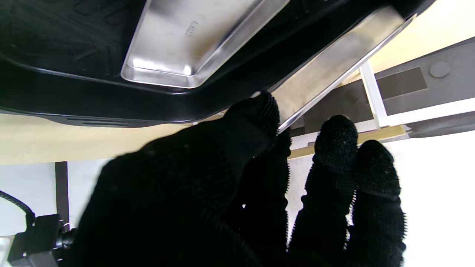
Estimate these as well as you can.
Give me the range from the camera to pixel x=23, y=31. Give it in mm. 195 millimetres
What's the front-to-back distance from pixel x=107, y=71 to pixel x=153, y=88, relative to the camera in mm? 65 millimetres
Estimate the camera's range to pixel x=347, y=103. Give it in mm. 498 millimetres
